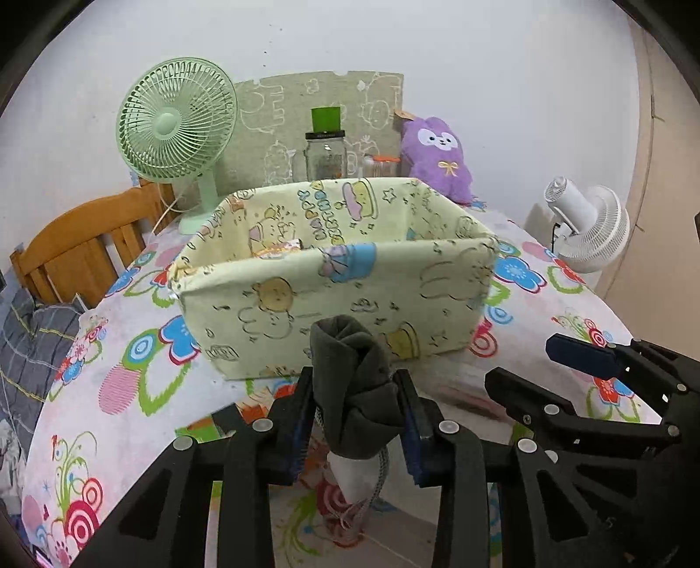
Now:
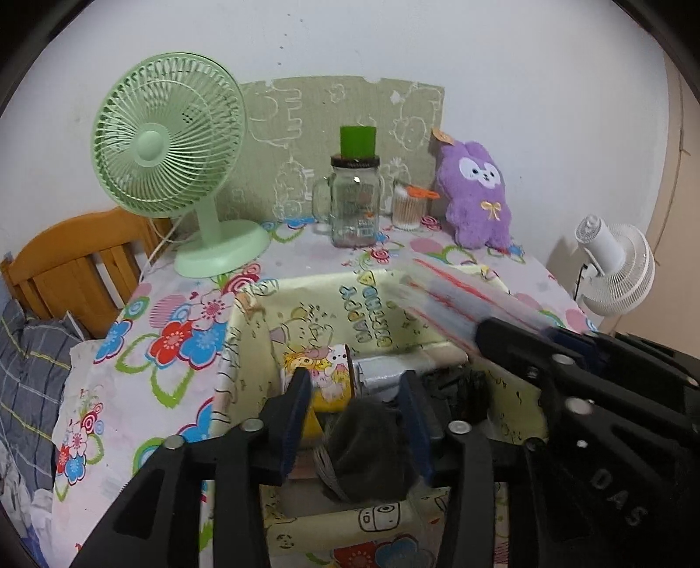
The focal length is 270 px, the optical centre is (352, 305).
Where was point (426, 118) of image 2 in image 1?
[389, 101]
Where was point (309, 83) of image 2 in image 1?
[289, 80]
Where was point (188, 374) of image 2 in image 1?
hidden
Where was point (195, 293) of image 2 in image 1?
hidden
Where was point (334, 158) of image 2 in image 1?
[307, 133]
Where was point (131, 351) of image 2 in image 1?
[138, 283]
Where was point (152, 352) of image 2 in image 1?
[155, 280]
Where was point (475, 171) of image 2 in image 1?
[432, 138]
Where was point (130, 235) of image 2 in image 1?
[139, 214]
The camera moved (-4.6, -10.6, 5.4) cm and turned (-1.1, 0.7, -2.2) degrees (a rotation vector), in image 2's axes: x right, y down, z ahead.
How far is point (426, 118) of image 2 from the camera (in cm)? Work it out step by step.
Match in image 1: (389, 101)
Lens distortion: too large to triangulate
Estimated depth ≈ 40.6 cm
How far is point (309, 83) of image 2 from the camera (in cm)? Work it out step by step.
Match in image 1: (289, 80)
Lens distortion: too large to triangulate
Estimated depth ≈ 34.5 cm
